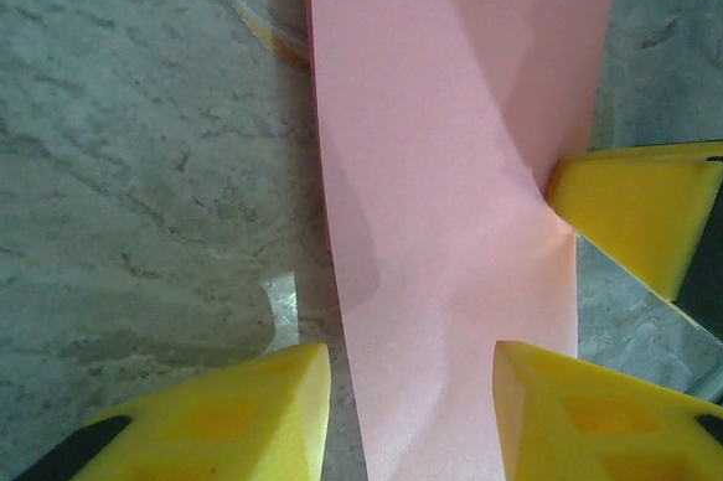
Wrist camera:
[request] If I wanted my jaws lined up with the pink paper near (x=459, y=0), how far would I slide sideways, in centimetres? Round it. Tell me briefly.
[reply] It's 1cm to the right.
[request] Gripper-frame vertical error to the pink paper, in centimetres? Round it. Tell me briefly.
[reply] Approximately 6cm up.
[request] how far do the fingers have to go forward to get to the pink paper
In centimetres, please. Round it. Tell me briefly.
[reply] 4cm.
